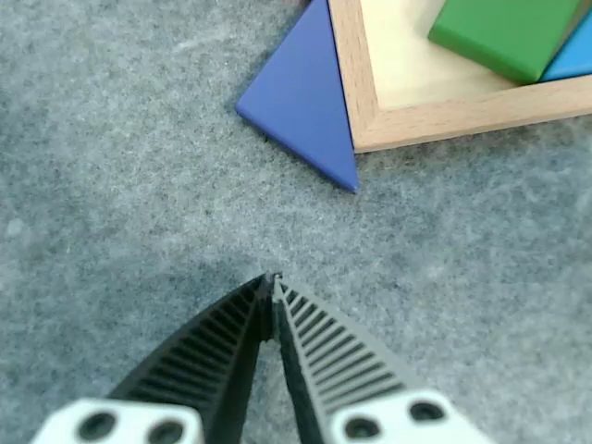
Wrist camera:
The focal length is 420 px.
Q: The spot at <570, 365> — depth? A rough figure will do.
A: 12 centimeters.
Q: Distance between the spot at <530, 158> and the spot at <131, 195> please
A rough figure will do.
A: 13 centimeters.
Q: What's the straight distance from the spot at <481, 362> over to the spot at <488, 265>? A rough figure will do.
A: 3 centimeters.
Q: Quick one: the spot at <530, 158> nearer the lens than the spot at <327, 305>?
A: No.
Q: Judge whether the spot at <131, 195> lies more than 35 centimeters away from the camera.
A: No.
Q: I'm wondering how far the spot at <327, 305> is from the spot at <570, 365>. A rough figure will do.
A: 8 centimeters.
